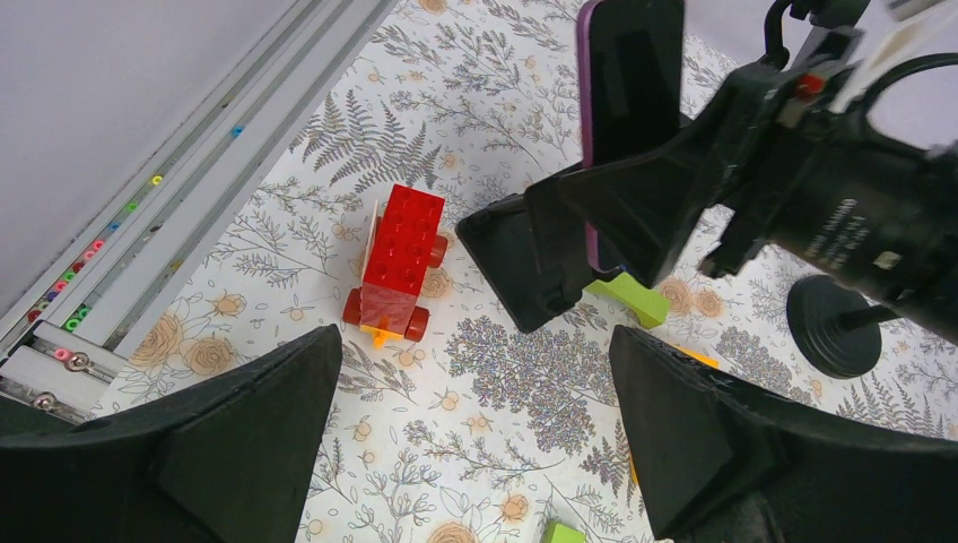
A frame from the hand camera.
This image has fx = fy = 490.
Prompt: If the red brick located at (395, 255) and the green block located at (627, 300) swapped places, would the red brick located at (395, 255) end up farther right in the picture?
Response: yes

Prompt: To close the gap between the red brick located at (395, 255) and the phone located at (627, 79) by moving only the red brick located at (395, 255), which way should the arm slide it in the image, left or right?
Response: right

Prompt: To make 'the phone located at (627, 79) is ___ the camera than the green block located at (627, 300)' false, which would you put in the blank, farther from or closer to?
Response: farther from

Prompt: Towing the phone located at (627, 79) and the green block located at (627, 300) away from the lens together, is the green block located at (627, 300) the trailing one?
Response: no

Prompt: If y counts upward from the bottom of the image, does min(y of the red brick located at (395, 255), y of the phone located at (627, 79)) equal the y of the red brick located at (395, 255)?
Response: yes

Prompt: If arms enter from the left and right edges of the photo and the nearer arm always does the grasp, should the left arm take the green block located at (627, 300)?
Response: no

